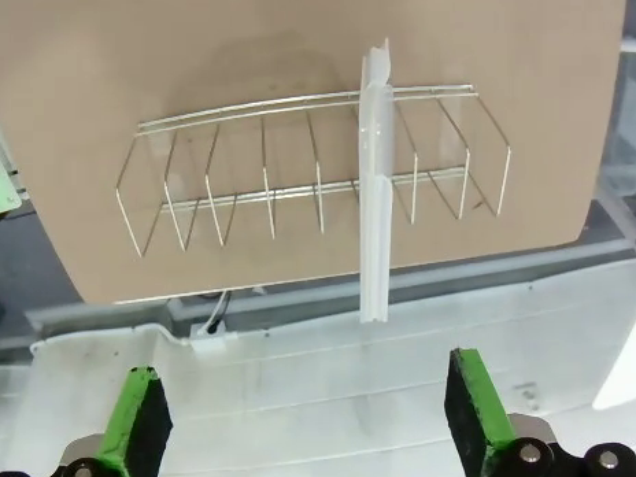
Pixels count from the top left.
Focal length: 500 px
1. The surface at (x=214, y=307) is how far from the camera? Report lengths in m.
Its depth is about 1.81 metres.
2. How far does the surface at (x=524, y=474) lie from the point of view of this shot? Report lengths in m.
About 0.08 metres.
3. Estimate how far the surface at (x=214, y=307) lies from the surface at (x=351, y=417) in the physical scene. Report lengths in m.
That's roughly 0.66 metres.
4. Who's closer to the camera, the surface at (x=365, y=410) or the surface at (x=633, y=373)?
The surface at (x=633, y=373), by the look of it.
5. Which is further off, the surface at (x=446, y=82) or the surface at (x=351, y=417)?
Probably the surface at (x=351, y=417).
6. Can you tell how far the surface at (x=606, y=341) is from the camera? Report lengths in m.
1.55 metres from the camera.
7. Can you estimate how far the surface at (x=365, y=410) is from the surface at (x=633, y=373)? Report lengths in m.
I'd say 0.90 metres.
